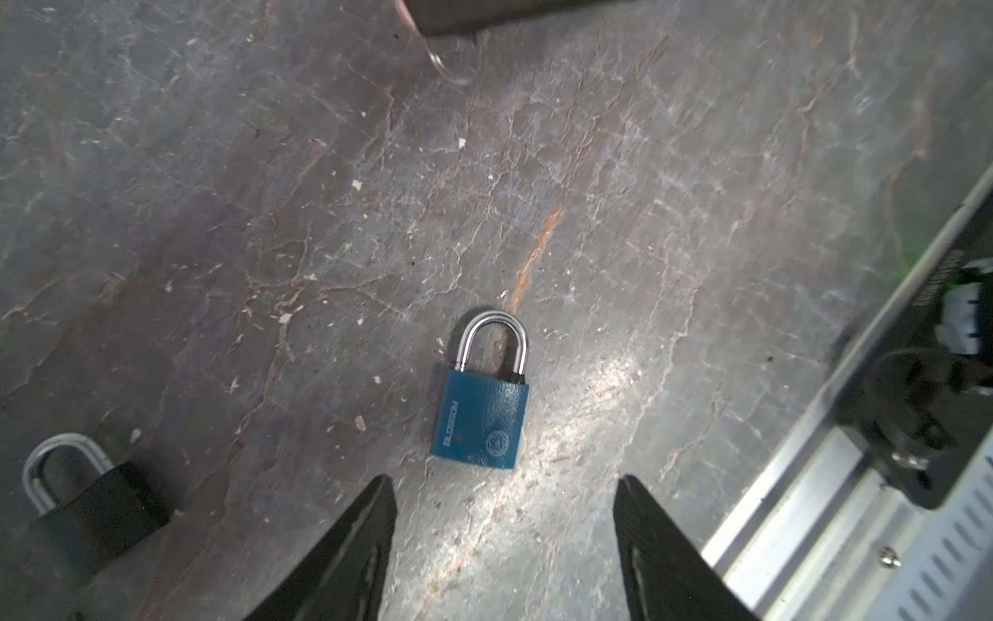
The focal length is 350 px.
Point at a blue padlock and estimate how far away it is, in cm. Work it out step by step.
Location: (480, 419)
Edges: (446, 379), (528, 395)
Size in pixels = sqrt((528 - 446)^2 + (395 - 379)^2) = 84 px
Physical size: about 3.6 cm
Distance = focal length * physical size / size in pixels = 350 * 3.6 / 84 = 15.0 cm
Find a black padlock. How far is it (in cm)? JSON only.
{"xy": [91, 516], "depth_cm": 13.0}
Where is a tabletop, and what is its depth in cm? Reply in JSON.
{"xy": [698, 215], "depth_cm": 18.3}
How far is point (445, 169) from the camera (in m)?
0.17
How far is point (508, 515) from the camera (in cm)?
16.0
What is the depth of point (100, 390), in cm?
14.2
